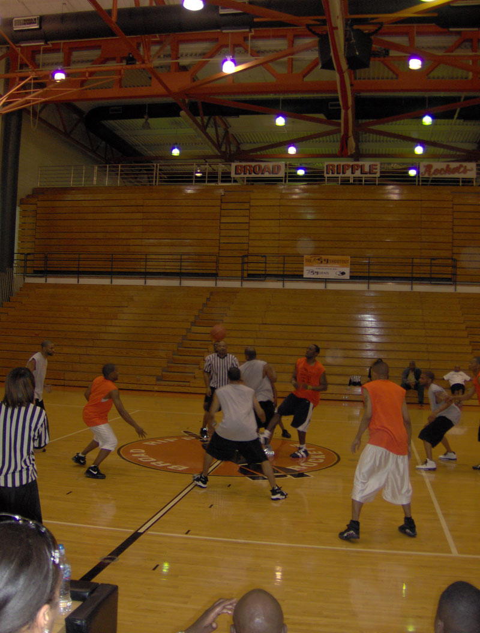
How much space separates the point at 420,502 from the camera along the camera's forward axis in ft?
20.1

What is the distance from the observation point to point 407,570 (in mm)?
4258

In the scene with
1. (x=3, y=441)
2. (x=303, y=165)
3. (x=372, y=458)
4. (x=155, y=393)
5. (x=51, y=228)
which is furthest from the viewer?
(x=303, y=165)

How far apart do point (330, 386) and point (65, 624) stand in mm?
13875

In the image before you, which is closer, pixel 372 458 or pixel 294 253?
pixel 372 458

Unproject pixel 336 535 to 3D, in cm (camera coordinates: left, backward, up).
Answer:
(-89, -498, -202)

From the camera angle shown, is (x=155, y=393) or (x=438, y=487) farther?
(x=155, y=393)

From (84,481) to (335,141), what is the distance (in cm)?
2187

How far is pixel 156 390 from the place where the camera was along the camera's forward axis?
1562cm

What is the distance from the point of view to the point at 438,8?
13.2m

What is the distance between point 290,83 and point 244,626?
659 inches

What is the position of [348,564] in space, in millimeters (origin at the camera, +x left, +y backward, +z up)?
(-869, -4336, -1995)

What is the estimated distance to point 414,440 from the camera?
401 inches

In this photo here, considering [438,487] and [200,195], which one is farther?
[200,195]

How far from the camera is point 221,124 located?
2408 centimetres

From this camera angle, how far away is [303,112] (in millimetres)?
21172

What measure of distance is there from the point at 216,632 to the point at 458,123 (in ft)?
76.9

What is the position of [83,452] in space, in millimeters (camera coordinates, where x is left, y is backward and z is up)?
(2066, -7145, -1804)

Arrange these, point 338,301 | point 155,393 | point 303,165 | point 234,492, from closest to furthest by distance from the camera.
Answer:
point 234,492 → point 155,393 → point 338,301 → point 303,165

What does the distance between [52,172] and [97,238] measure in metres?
4.57

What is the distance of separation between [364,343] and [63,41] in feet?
42.9

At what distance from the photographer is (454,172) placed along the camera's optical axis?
20.5 meters

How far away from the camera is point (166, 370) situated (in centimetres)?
1614
